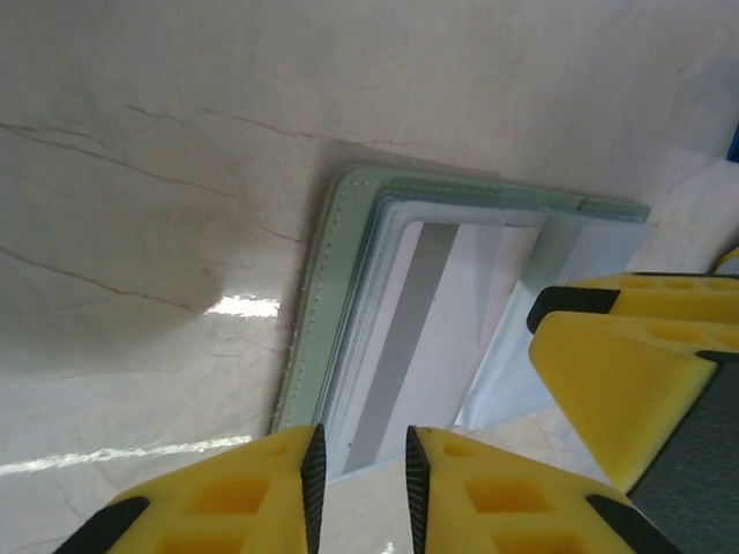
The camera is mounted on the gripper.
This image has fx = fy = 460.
Measured from the camera, the surface at (649, 87) is 6.0 inches away.
Measured from the camera, the surface at (380, 28) is 3.6 inches away.
Measured from the camera, the surface at (722, 200) is 9.5 inches away.
Measured from the camera, the surface at (174, 64) is 3.0 inches away.
Measured from the camera, the surface at (648, 191) is 7.5 inches away.
Measured from the camera, the surface at (61, 436) is 3.8 inches away.
Taking depth into account, the surface at (61, 436) and the surface at (380, 28) are 4.3 inches apart.
